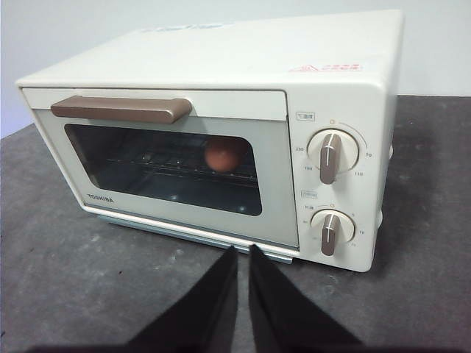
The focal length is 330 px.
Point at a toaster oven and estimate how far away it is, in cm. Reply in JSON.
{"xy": [221, 66], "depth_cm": 27.5}
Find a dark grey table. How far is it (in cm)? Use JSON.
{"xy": [67, 295], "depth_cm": 36.4}
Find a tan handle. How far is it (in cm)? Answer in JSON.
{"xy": [118, 109], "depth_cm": 26.8}
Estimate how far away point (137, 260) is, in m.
0.392
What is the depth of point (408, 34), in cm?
58.8
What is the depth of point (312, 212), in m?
0.283
